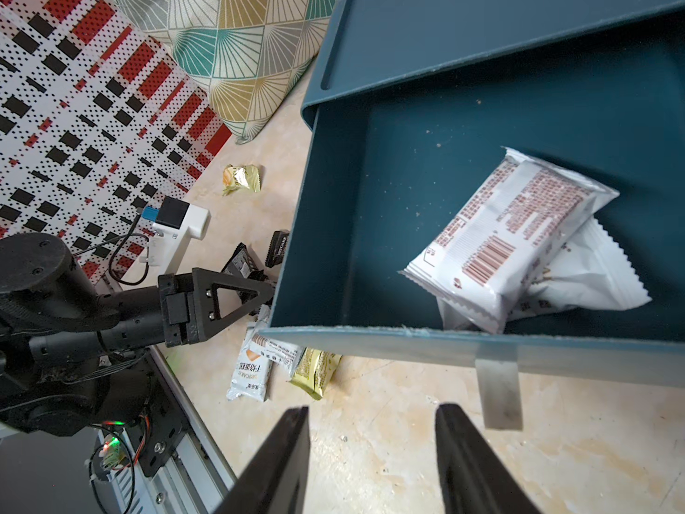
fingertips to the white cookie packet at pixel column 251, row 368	32.5 centimeters
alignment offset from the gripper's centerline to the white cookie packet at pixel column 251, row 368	left by 14.2 centimeters, down by 19.7 centimeters
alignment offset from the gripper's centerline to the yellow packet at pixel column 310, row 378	left by 6.1 centimeters, down by 16.6 centimeters
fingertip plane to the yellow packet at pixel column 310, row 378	17.4 centimeters
